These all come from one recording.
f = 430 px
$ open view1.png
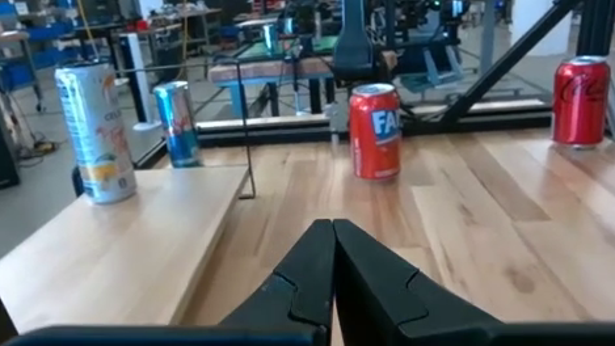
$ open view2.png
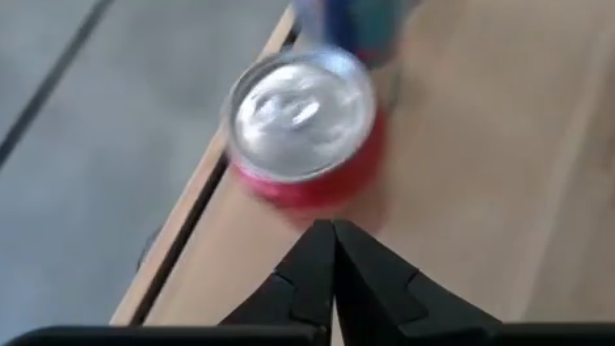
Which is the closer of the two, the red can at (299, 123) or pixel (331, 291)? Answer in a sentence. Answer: Comparing the red can at (299, 123) with pixel (331, 291), the nearer to the camera is pixel (331, 291).
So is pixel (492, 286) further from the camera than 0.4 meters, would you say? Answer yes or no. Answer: no
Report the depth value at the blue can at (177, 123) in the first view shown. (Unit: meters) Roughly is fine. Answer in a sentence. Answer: Seen from the camera, the blue can at (177, 123) in the first view shown lies at a depth of 0.66 meters.
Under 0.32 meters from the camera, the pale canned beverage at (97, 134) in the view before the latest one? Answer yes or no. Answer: no
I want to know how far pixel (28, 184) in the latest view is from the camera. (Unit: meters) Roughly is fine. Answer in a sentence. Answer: Pixel (28, 184) in the latest view sits 1.41 meters from the camera.
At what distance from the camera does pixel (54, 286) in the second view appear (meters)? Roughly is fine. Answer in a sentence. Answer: Pixel (54, 286) in the second view has a depth from the camera of 1.27 meters.
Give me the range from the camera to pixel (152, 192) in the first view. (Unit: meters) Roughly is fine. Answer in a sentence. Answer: Pixel (152, 192) in the first view lies at roughly 0.50 meters from the camera.
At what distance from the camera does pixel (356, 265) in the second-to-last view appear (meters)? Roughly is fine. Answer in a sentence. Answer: The distance from the camera to pixel (356, 265) in the second-to-last view is 0.08 meters.
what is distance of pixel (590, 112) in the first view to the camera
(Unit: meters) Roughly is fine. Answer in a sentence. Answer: Measured from the camera, pixel (590, 112) in the first view is 0.60 meters away.
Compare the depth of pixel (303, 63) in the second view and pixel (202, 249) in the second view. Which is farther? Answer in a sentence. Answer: Measured from the camera, the farther of pixel (303, 63) in the second view and pixel (202, 249) in the second view is pixel (202, 249) in the second view.
